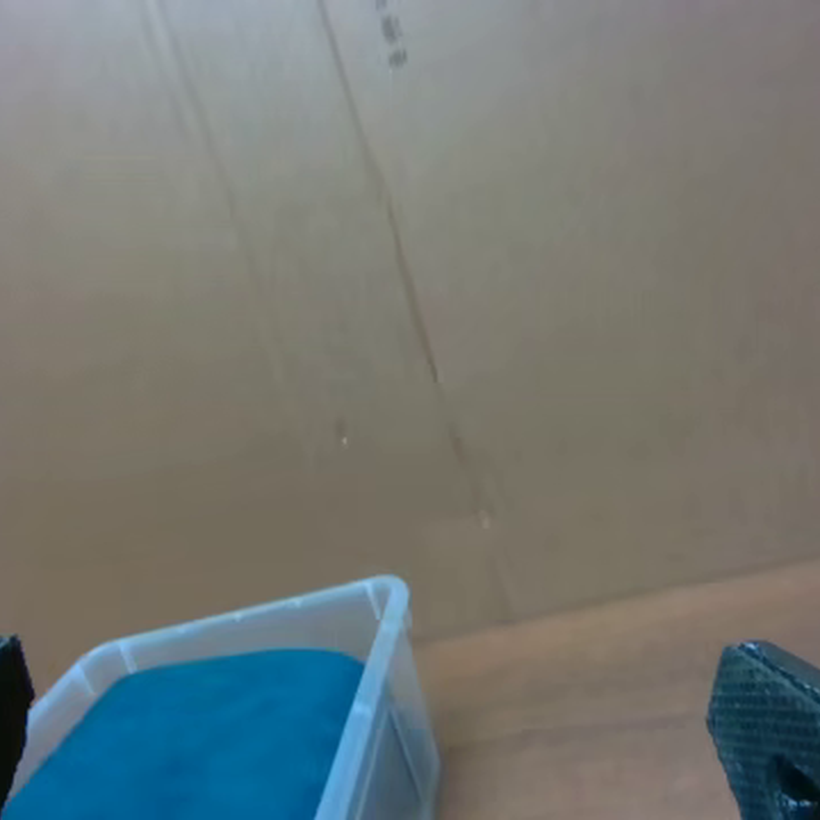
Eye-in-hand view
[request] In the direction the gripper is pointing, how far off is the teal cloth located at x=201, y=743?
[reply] Approximately 23.8 cm.
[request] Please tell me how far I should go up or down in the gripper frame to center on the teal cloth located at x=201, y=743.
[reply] 28.8 cm down.
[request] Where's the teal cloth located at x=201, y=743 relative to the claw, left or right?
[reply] Left!
